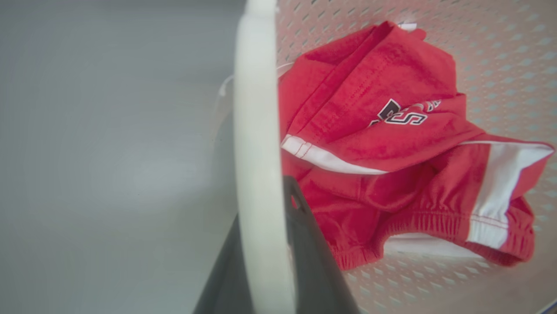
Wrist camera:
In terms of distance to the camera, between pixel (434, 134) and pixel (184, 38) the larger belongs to pixel (184, 38).
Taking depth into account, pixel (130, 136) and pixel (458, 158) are 25.7 centimetres apart.
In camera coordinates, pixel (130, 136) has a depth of 18.4 centimetres.
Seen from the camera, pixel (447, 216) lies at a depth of 14.0 centimetres.
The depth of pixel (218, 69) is 19.7 centimetres.
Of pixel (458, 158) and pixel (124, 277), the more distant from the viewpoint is pixel (124, 277).
